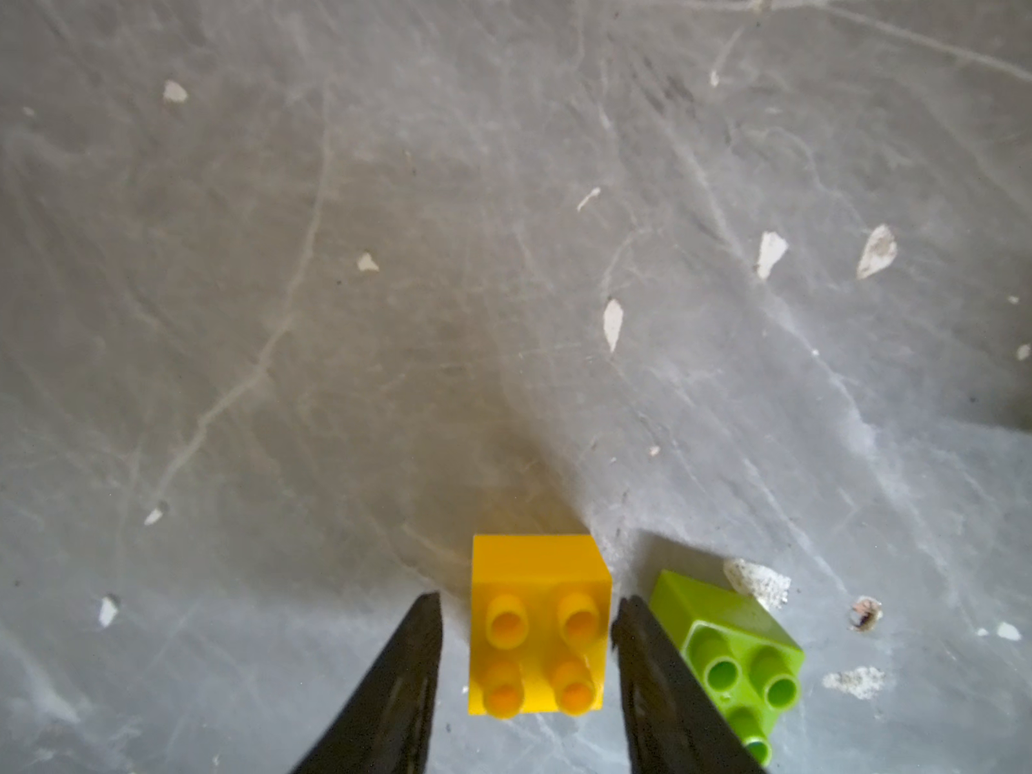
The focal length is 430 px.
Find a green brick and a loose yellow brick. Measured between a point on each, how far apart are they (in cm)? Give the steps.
Green brick: pixel (730, 644), depth ≈ 10.2 cm
Loose yellow brick: pixel (537, 623), depth ≈ 9.2 cm
Difference in the image plane ≈ 4.7 cm
Depth difference = 10.2 - 9.2 = 1.0 cm
Total distance = √(difference in the image plane² + depth difference²) = √(4.7² + 1.0²) = 4.8 cm
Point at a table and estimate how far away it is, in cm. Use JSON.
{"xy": [301, 268], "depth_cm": 9.9}
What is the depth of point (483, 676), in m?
0.09
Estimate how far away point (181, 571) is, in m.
0.11
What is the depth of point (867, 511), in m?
0.12
